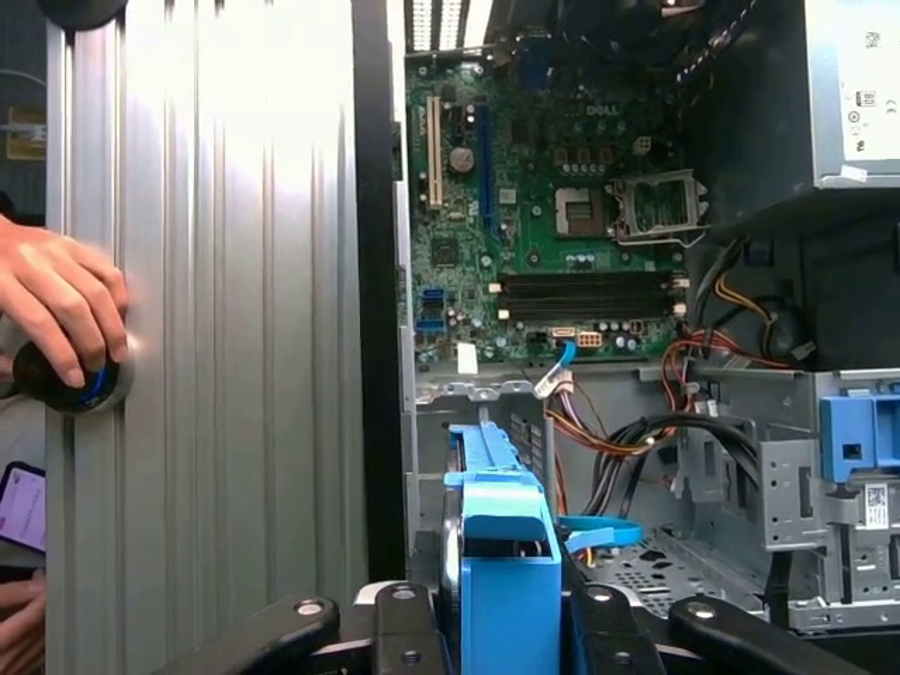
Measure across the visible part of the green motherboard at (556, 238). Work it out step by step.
Actual span ~ 22.8 cm
Edges: (554, 74), (558, 351)
Apparent span = sqrt((558 - 554)**2 + (351 - 74)**2) = 277 px
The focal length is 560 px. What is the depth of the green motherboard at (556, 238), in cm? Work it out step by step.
Distance = focal length * actual span / apparent span = 560 * 22.8 / 277 = 46.1 cm
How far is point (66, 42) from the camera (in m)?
0.454
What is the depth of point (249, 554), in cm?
44.9
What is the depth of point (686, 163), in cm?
45.6
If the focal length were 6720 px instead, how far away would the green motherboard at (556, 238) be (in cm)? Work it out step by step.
Distance = focal length * actual span / apparent span = 6720 * 22.8 / 277 = 553.1 cm
